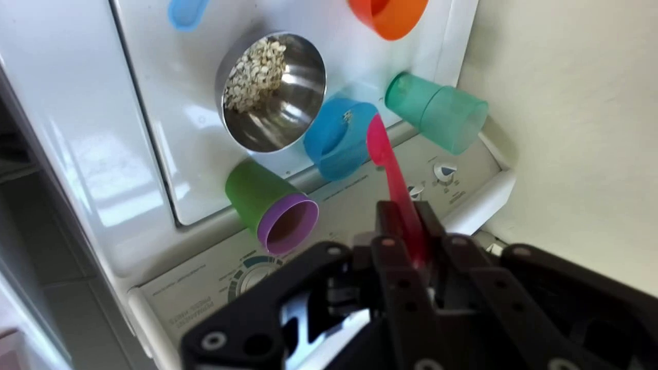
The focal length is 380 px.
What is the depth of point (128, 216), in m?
0.391
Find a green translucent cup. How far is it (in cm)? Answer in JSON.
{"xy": [442, 109], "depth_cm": 53.5}
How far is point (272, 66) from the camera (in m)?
0.391
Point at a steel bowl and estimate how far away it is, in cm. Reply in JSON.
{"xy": [266, 129], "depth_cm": 41.5}
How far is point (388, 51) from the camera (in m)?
0.549
